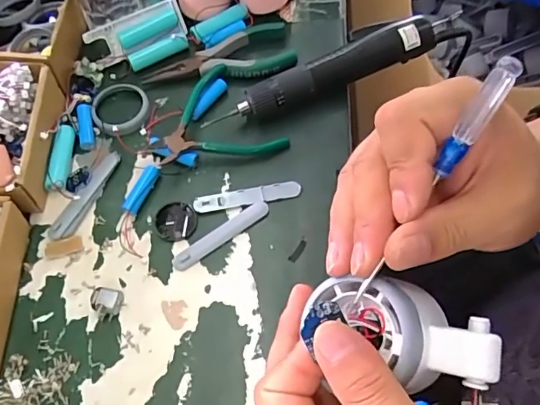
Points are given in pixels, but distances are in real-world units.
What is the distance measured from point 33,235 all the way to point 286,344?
0.291m

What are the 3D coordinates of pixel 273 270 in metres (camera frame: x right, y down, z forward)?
(0.003, 0.058, 0.415)

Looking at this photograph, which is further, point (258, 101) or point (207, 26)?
point (207, 26)

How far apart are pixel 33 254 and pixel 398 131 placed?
34.6 cm

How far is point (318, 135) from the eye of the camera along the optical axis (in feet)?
1.595

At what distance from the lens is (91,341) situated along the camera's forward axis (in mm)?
389

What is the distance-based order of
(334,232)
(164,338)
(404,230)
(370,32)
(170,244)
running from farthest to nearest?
1. (370,32)
2. (170,244)
3. (164,338)
4. (334,232)
5. (404,230)

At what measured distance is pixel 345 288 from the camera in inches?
9.39

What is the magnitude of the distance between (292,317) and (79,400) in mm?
216

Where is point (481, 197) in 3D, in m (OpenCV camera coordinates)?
(0.094, -0.002, 0.224)

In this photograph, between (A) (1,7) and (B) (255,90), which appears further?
(A) (1,7)

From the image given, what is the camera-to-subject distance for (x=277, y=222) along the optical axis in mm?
433

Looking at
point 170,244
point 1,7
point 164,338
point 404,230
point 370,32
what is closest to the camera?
point 404,230

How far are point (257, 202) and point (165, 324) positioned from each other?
0.131m

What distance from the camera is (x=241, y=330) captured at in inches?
15.39

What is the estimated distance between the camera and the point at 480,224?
22.1 cm

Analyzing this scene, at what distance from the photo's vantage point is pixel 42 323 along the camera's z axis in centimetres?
39.6

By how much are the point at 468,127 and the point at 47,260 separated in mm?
356

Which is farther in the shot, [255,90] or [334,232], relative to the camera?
[255,90]

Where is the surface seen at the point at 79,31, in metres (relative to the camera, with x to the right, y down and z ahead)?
(-0.205, -0.183, 0.520)

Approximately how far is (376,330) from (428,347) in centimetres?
2.4

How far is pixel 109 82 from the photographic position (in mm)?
513

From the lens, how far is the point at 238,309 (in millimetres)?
399
